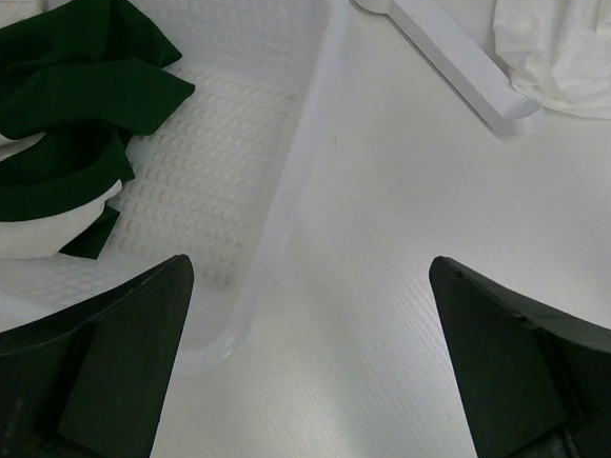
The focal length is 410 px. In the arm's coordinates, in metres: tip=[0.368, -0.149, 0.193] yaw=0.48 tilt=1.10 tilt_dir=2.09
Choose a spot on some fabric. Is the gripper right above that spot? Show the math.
Fabric: at (574, 19)
Spot straight below the gripper: (334, 292)
Gap right in the picture ≈ 0.207 m
Gap up in the picture ≈ 0.231 m
Picture right, in the arm's axes = (cos(yaw), sin(yaw)) = (cos(0.48), sin(0.48)) = (0.887, 0.462)
Picture up, in the arm's axes = (-sin(yaw), cos(yaw)) = (-0.462, 0.887)
Move = gap right × picture right + gap up × picture up = 0.207 × (0.887, 0.462) + 0.231 × (-0.462, 0.887) = (0.077, 0.301) m
Target = tip + move = (0.368, -0.149) + (0.077, 0.301) = (0.445, 0.152) m
Distance to move = √(0.077² + 0.301²) = 0.311 m
Lined up (within 0.02 m)? 0.311 ≥ 0.02, so no
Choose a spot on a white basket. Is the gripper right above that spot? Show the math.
White basket: at (258, 30)
Spot straight below the gripper: (334, 292)
Gap right in the picture ≈ -0.057 m
Gap up in the picture ≈ 0.196 m
Picture right, in the arm's axes = (cos(yaw), sin(yaw)) = (cos(0.48), sin(0.48)) = (0.887, 0.462)
Picture up, in the arm's axes = (-sin(yaw), cos(yaw)) = (-0.462, 0.887)
Move = gap right × picture right + gap up × picture up = -0.057 × (0.887, 0.462) + 0.196 × (-0.462, 0.887) = (-0.141, 0.148) m
Target = tip + move = (0.368, -0.149) + (-0.141, 0.148) = (0.227, -0.001) m
Distance to move = √((-0.141)² + 0.148²) = 0.204 m
Lined up (within 0.02 m)? 0.204 ≥ 0.02, so no
